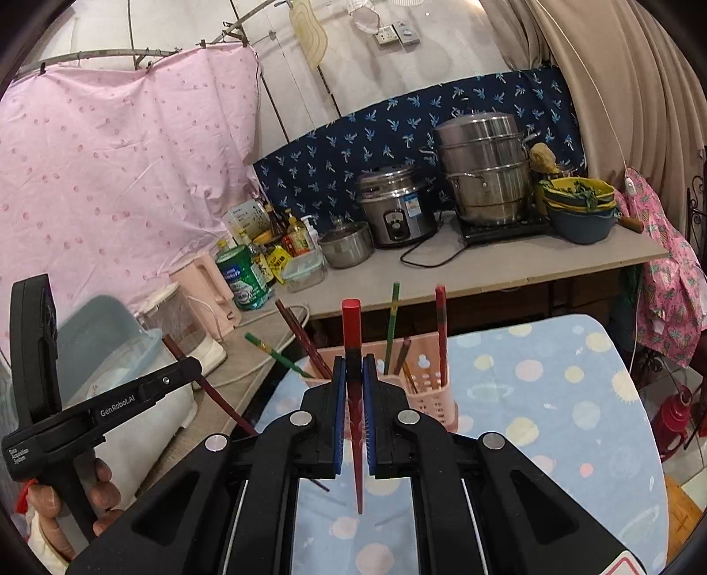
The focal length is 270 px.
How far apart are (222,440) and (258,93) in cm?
148.2

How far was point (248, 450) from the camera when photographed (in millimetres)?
67

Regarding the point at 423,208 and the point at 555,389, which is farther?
the point at 423,208

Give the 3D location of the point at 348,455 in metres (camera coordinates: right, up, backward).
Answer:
(-0.011, -0.237, -0.362)

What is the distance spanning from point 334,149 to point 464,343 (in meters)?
0.935

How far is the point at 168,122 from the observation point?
69.7 cm

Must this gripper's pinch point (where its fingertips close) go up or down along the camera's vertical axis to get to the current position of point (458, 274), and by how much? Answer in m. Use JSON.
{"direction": "up", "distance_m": 0.093}

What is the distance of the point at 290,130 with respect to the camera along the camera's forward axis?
1108mm

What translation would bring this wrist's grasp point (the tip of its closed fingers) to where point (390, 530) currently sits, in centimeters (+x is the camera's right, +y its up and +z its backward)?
(4.2, -24.7, -11.3)

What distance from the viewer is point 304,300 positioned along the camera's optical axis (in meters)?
0.824

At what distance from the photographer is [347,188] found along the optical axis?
1.130 meters

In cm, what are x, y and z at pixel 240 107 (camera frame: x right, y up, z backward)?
(-52.1, 85.7, -94.2)

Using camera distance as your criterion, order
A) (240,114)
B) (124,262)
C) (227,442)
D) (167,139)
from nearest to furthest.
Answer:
(227,442) → (124,262) → (167,139) → (240,114)

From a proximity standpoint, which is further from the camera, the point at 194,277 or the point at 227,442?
the point at 194,277

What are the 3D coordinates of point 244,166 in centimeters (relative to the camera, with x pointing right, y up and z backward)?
(-49.0, 57.6, -103.6)

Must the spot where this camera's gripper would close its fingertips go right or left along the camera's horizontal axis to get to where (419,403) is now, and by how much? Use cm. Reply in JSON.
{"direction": "right", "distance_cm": 7.7}

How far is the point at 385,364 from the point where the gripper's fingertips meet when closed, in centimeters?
23.4

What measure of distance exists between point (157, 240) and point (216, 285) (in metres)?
0.277

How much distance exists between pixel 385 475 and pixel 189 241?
0.979 m

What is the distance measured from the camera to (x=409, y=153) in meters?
0.963

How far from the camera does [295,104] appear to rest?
1.031 m

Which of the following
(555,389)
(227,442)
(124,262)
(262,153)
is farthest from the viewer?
(262,153)

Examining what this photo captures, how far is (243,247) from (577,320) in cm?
93.8

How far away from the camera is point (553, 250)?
57.0 cm

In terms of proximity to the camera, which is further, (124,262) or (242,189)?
(242,189)

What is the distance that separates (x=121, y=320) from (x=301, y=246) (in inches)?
29.45

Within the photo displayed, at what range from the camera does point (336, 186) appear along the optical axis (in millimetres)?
1136
